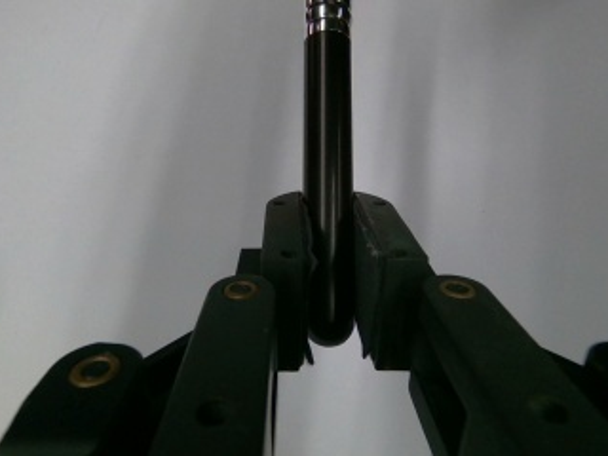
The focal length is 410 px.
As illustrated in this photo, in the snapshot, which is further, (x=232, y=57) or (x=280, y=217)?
(x=232, y=57)

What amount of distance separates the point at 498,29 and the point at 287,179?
134 millimetres

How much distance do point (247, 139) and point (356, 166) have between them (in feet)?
0.17

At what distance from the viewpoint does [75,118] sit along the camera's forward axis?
0.20 metres

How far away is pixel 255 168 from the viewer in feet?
0.61

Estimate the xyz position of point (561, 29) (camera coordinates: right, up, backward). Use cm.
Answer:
(13.0, 10.0, -20.8)

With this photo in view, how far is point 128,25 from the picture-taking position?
212mm

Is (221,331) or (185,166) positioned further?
(185,166)

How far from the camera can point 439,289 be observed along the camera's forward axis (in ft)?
0.24

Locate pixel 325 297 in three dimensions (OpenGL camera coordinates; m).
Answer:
(0.005, -0.017, -0.099)

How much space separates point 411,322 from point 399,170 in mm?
115

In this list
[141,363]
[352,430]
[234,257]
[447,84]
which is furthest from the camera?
[447,84]

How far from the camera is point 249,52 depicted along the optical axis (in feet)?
0.68

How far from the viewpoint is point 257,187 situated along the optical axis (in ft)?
0.60

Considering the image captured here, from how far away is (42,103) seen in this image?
0.20 m

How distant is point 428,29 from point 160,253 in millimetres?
171

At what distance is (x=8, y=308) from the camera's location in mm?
168
